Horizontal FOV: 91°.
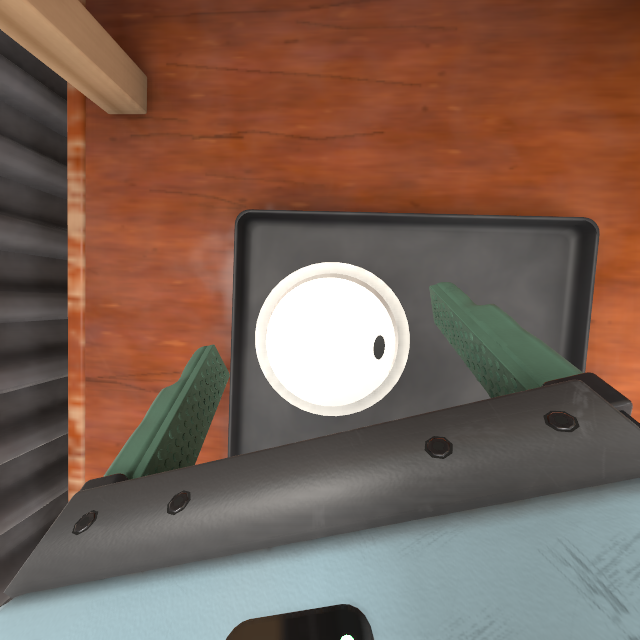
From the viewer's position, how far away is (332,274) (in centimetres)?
16.5

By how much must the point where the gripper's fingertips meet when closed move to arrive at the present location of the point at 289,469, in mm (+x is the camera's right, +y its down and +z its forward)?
(-7, 22, -92)

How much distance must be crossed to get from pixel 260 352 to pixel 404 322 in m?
0.080

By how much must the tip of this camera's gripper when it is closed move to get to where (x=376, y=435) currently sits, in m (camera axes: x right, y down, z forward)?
(0.010, 0.016, -0.091)

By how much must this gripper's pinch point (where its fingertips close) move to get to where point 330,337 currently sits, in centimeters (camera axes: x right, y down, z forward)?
(0.4, 0.3, 0.6)

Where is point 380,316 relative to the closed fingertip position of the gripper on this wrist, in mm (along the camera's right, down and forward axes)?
(29, -8, 3)

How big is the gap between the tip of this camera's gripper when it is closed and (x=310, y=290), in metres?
0.023

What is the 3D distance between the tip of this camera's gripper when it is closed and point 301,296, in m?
0.022

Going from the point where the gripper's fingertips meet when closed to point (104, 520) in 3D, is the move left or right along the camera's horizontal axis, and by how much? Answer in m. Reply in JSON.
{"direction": "left", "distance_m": 0.044}

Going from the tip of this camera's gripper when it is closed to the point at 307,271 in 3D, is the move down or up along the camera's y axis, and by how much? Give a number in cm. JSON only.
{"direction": "up", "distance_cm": 3.3}

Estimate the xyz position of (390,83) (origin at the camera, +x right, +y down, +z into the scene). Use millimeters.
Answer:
(57, -190, 251)

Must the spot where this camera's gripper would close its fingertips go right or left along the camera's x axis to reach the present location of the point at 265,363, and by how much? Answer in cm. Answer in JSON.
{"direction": "left", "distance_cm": 3.2}

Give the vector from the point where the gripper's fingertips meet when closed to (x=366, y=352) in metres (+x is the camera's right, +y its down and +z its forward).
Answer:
(0.022, 0.010, 0.005)

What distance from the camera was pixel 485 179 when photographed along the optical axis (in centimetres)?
24.9

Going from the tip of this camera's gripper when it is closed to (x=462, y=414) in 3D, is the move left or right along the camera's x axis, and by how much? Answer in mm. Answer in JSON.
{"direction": "right", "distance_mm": 26}

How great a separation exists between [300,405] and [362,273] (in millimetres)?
80

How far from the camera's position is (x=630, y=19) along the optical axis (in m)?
0.233

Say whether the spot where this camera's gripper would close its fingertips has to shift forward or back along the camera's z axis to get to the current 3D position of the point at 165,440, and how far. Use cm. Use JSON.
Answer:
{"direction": "back", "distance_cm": 5.0}

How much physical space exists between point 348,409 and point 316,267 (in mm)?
79

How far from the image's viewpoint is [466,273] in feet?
0.823
